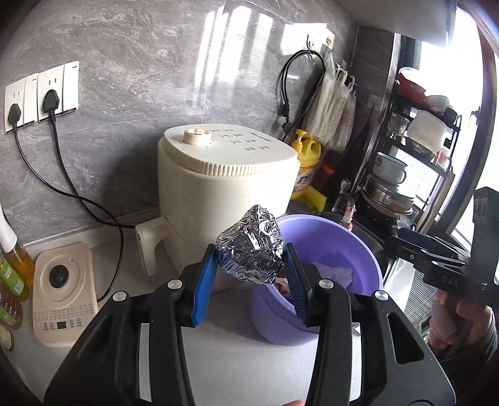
[request] To be placed on the purple trash bucket at (319, 240), does the cream air fryer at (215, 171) have to go down or up in the frame?
[reply] down
[request] Can you confirm whether the foil wad is narrower than 4 in? Return a boolean.
[reply] true
[request] In this wrist-camera shot, is the purple trash bucket at (319, 240) to the right or the left of the cream air fryer?
[reply] right
[request] Destination is the purple trash bucket at (319, 240). Moving the cream air fryer there: closer to the camera or farther from the camera?
[reply] farther
